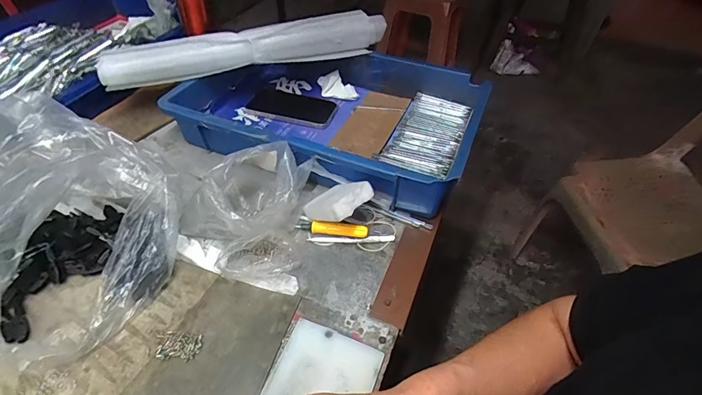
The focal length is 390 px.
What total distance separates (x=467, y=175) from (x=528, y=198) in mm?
221

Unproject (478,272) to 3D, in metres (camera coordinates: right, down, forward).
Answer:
(0.380, 0.222, 1.158)

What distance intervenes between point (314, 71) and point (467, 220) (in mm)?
896

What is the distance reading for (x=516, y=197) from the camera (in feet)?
4.458

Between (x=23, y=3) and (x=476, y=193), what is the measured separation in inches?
80.35

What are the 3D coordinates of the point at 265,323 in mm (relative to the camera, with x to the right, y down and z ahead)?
(-89, 131, 402)

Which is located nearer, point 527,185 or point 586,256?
point 586,256

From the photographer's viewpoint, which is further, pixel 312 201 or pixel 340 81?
pixel 340 81

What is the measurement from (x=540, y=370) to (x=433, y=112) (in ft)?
1.412

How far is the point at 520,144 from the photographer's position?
1.492m

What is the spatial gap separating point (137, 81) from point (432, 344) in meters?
0.898

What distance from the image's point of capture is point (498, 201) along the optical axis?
4.502 ft

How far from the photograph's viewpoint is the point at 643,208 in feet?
2.742

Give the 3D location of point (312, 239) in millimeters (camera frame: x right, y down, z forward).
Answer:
(-47, 51, 477)

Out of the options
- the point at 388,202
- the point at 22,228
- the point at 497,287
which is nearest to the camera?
the point at 22,228

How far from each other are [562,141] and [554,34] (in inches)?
21.31

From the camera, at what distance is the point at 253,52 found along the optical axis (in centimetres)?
58.2

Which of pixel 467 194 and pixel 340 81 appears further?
pixel 467 194

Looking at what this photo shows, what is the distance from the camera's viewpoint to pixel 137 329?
0.395 m

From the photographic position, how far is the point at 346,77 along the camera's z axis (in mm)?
689

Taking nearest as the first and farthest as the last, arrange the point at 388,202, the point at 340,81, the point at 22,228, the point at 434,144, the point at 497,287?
the point at 22,228, the point at 388,202, the point at 434,144, the point at 340,81, the point at 497,287

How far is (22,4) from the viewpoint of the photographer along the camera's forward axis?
5.471 ft

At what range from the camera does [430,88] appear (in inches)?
25.28
